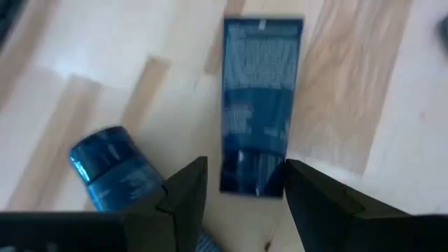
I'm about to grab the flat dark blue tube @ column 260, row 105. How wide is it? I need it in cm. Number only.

3.3

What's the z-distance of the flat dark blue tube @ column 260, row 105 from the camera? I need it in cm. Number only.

10.2

